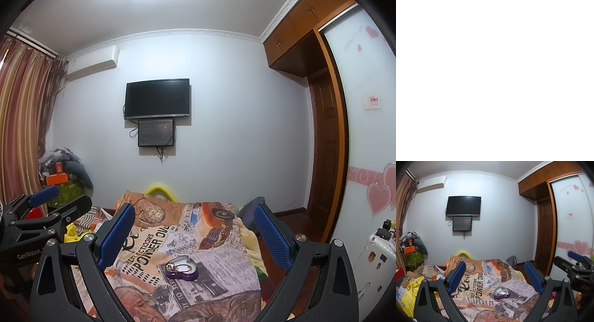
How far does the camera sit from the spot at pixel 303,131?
approximately 1.67 meters
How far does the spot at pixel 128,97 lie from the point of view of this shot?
approximately 1.48 meters
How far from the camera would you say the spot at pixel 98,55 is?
approximately 1.31 meters
